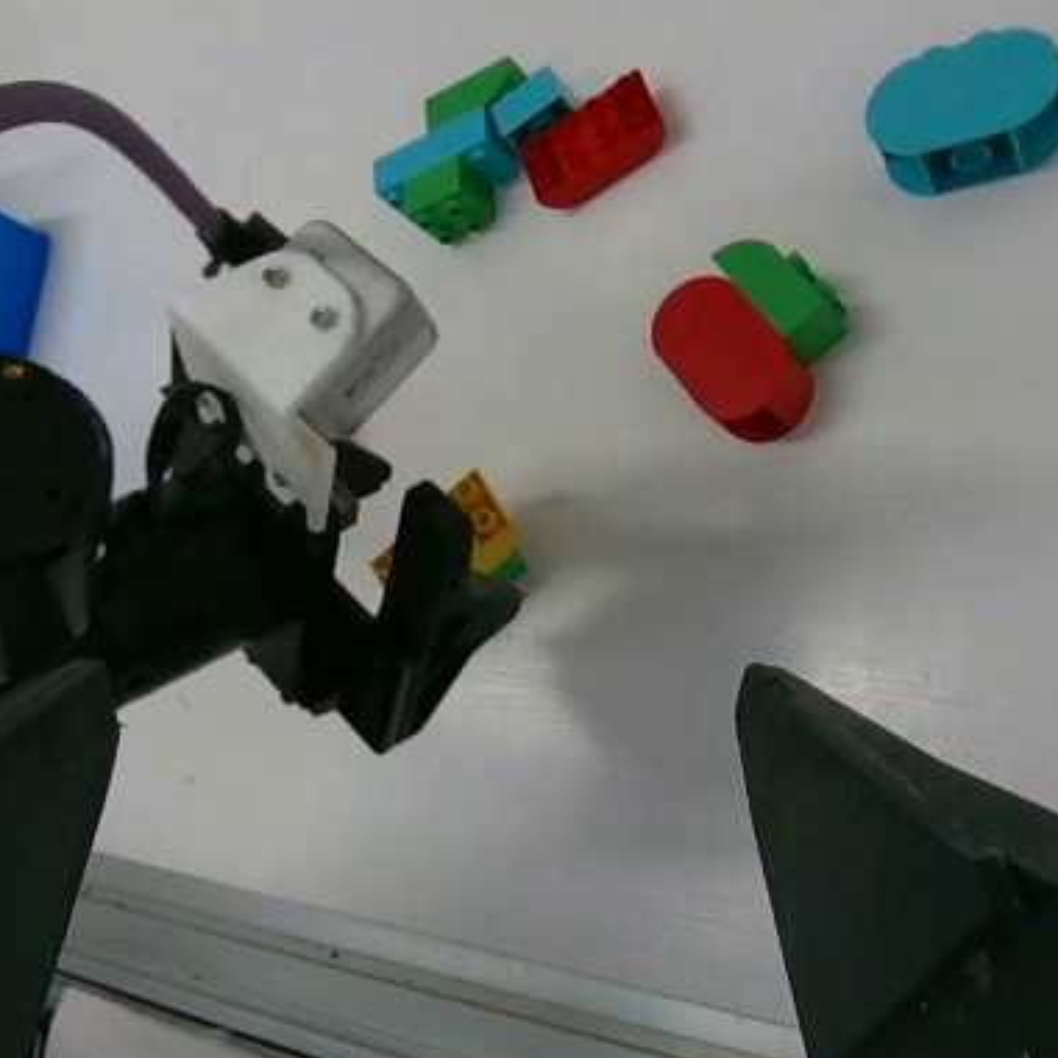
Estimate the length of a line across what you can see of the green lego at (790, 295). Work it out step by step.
Physical size ≈ 5.1 cm
Edges: (742, 240), (834, 345)
Apparent size = √((834 - 742)² + (345 - 240)²) = 140 px
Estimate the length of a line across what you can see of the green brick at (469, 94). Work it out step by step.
Physical size ≈ 4.8 cm
Edges: (426, 118), (519, 69)
Apparent size = √((519 - 426)² + (118 - 69)²) = 105 px
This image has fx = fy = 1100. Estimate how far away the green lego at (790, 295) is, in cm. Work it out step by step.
Distance from the camera = focal length · physical size / apparent size = 1100 · 5.1 / 140 = 40.1 cm
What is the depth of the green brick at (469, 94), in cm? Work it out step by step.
Distance from the camera = focal length · physical size / apparent size = 1100 · 4.8 / 105 = 50.3 cm
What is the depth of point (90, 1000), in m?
0.548
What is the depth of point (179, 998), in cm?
53.3
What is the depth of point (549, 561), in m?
0.460
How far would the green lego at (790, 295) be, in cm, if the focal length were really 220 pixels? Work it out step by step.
Distance from the camera = focal length · physical size / apparent size = 220 · 5.1 / 140 = 8.0 cm
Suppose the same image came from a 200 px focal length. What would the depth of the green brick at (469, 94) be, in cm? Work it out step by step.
Distance from the camera = focal length · physical size / apparent size = 200 · 4.8 / 105 = 9.1 cm
